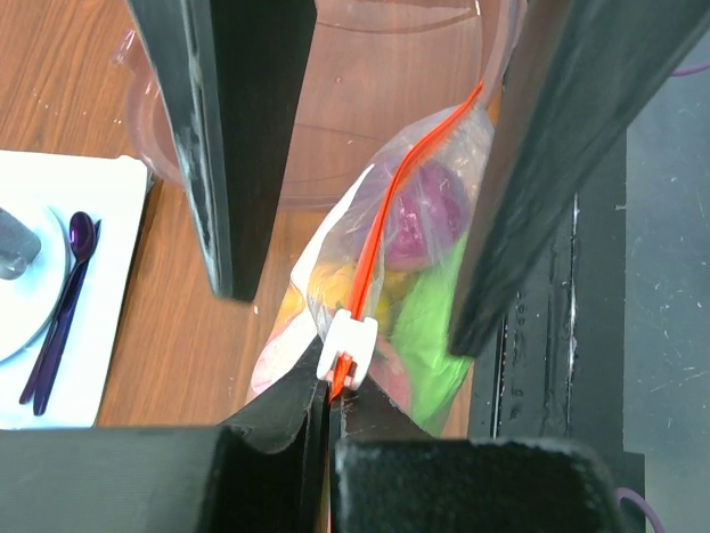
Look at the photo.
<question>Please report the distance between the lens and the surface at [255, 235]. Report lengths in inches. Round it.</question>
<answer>4 inches</answer>
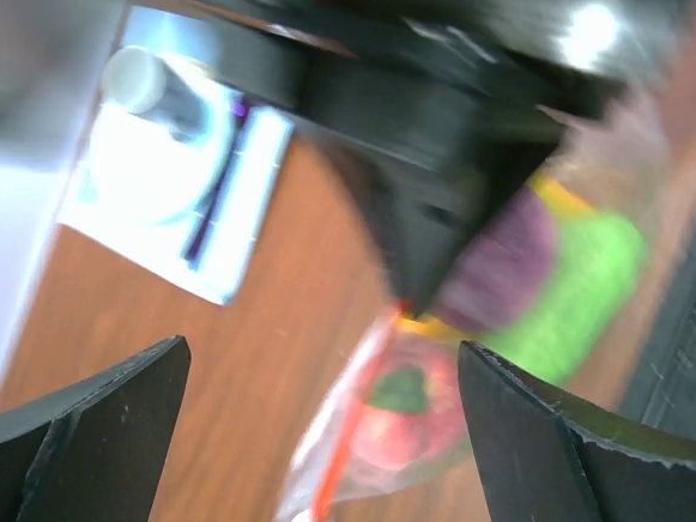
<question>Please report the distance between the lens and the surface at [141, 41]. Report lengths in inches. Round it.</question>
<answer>24 inches</answer>
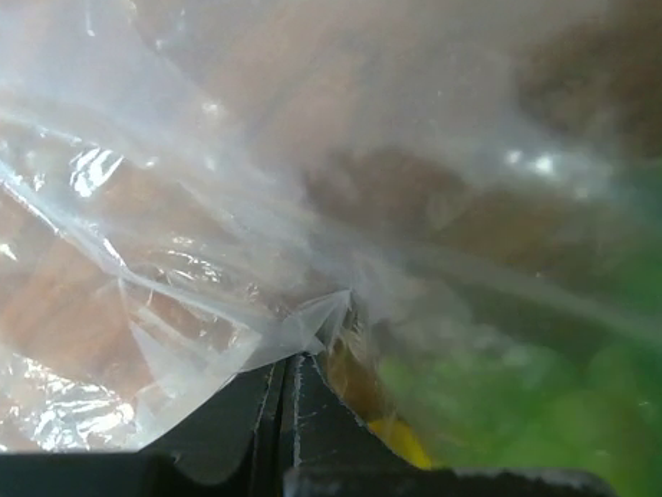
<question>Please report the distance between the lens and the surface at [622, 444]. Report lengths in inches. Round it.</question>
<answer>5 inches</answer>
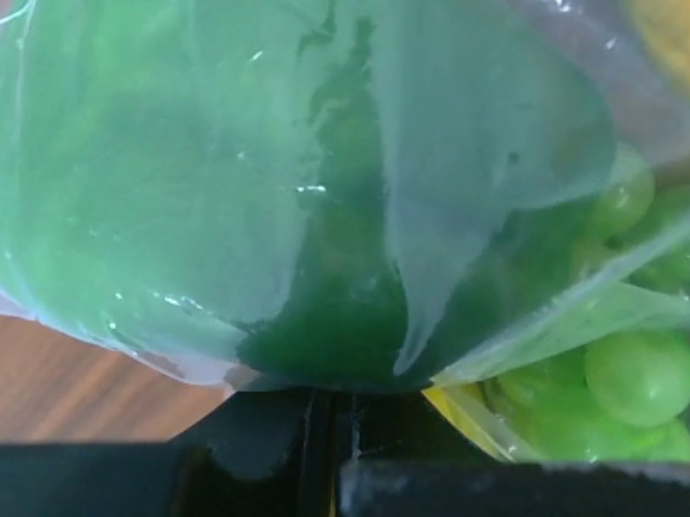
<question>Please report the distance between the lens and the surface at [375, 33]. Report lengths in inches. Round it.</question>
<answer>4 inches</answer>
